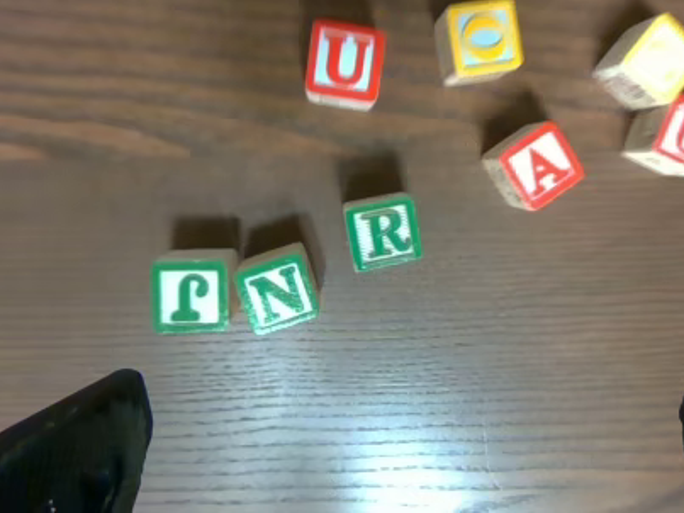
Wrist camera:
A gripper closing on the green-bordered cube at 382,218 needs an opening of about thirty millimetres.
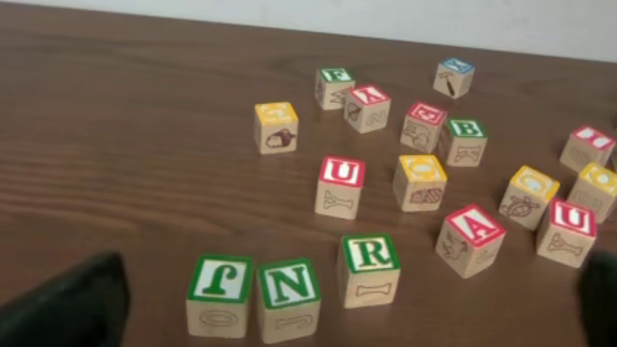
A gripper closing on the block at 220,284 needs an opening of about thirty-one millimetres.
